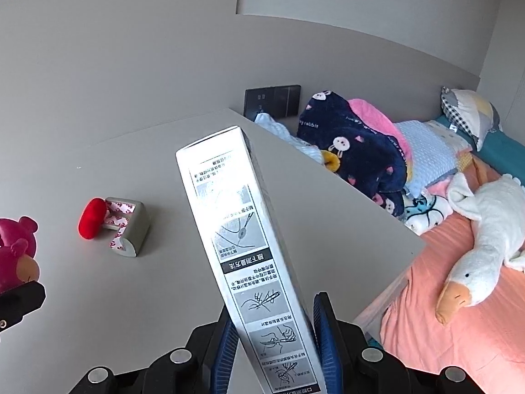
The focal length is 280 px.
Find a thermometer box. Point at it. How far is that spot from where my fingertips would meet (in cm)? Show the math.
Where the fingertips would meet: at (279, 310), depth: about 12.9 cm
Thermometer box: at (222, 180), depth: about 9.4 cm
Ahead = object depth - fingertip depth = 9.4 - 12.9 = -3.5 cm
Right of the fingertips: about -2.0 cm
Down from the fingertips: about -5.5 cm
Straight-line distance = sqrt(ahead^2 + right^2 + down^2) = sqrt((-3.5)^2 + (-2.0)^2 + (-5.5)^2) = 6.8 cm
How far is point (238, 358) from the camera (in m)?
0.22
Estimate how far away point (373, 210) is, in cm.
37.9
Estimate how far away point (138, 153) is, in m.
0.41
